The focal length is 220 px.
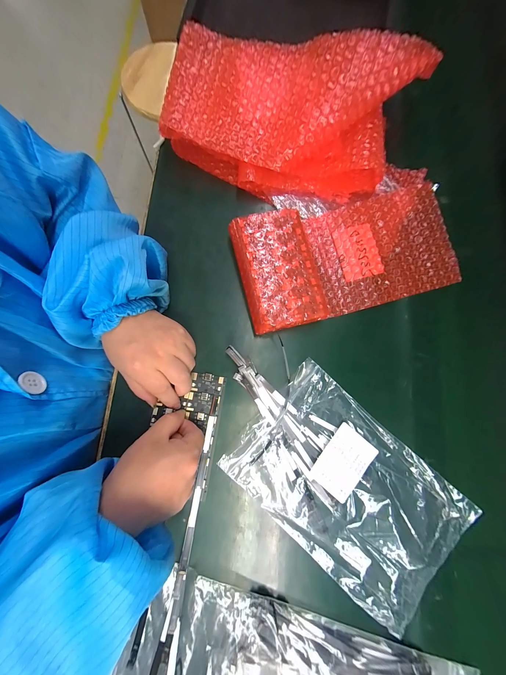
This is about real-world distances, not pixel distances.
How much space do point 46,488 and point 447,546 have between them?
37.3 cm

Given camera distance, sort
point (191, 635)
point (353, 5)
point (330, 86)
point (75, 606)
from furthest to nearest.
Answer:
point (353, 5) → point (330, 86) → point (191, 635) → point (75, 606)

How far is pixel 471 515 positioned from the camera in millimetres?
233

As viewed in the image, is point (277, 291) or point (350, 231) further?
point (350, 231)

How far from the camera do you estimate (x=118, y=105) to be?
1289 mm

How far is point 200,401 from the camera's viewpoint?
25.5cm

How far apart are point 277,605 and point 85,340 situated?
32.9cm

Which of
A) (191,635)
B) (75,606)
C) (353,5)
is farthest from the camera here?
(353,5)

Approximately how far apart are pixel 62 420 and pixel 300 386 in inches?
9.17

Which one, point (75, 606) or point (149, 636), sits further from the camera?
point (149, 636)

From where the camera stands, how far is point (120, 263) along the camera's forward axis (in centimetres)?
19.7

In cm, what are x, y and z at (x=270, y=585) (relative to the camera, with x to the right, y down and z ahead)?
(1.9, 25.9, 22.9)

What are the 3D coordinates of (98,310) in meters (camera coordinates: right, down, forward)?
(-0.152, -0.026, 0.216)

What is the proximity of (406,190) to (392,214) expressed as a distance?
3.6 cm

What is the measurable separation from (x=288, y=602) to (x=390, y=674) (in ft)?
0.35

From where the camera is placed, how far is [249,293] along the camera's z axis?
0.850 feet

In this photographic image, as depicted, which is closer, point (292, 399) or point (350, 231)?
point (292, 399)

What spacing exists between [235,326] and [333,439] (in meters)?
0.17

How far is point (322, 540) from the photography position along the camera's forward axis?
9.18 inches

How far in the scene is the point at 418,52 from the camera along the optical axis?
23.3 cm

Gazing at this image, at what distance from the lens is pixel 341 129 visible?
0.883ft

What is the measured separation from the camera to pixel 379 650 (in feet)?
0.71

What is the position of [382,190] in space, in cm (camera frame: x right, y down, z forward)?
(17.6, -20.1, 29.9)
